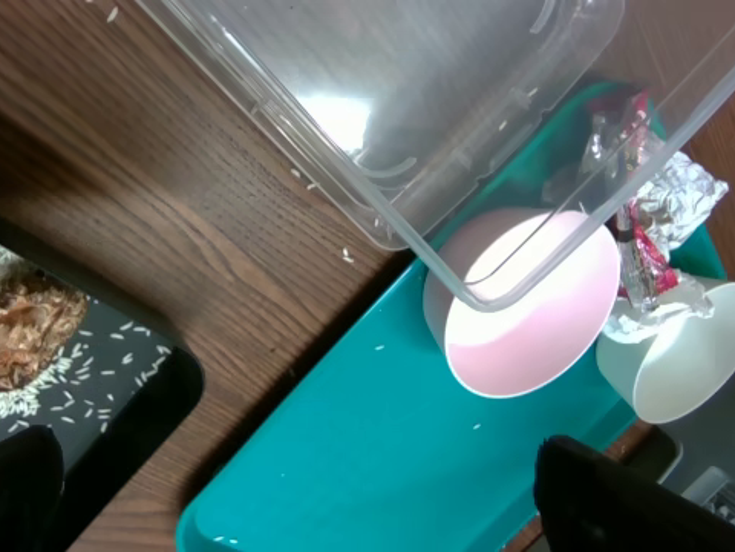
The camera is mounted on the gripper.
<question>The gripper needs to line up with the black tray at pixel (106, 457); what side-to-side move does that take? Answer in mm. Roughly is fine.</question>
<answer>left 107</answer>
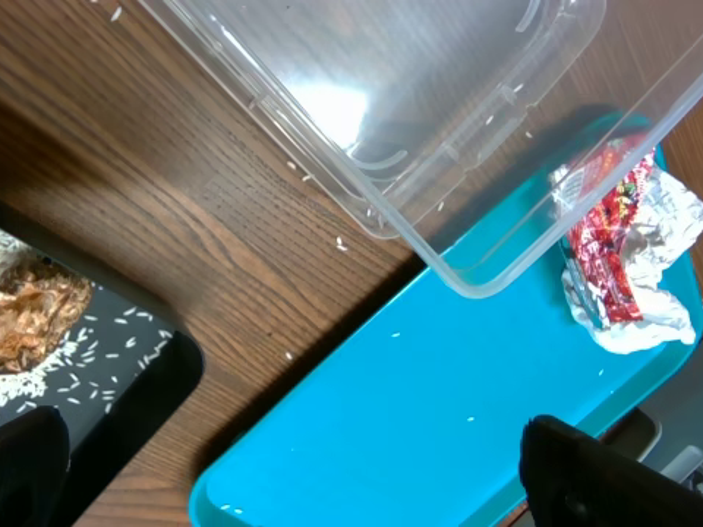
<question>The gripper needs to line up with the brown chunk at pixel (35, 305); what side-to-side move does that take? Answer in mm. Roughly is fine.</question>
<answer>left 119</answer>
